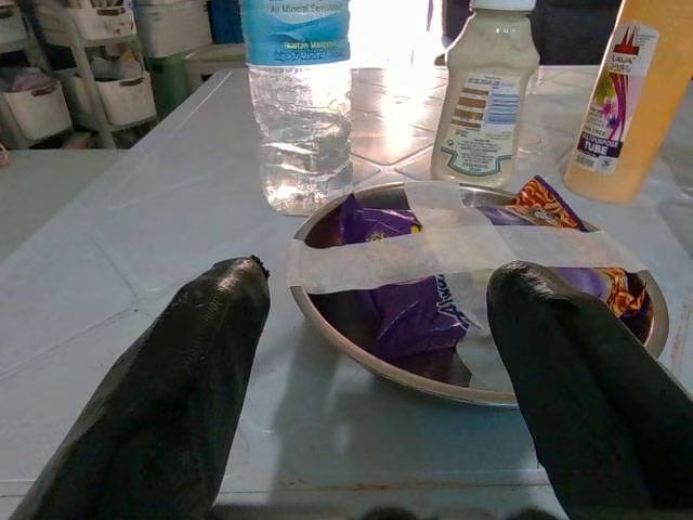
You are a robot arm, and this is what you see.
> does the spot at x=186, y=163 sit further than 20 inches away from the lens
no
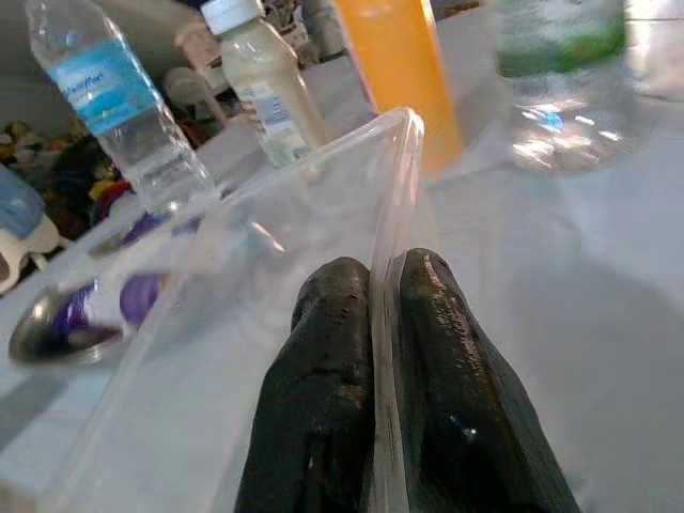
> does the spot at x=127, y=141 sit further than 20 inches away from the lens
no
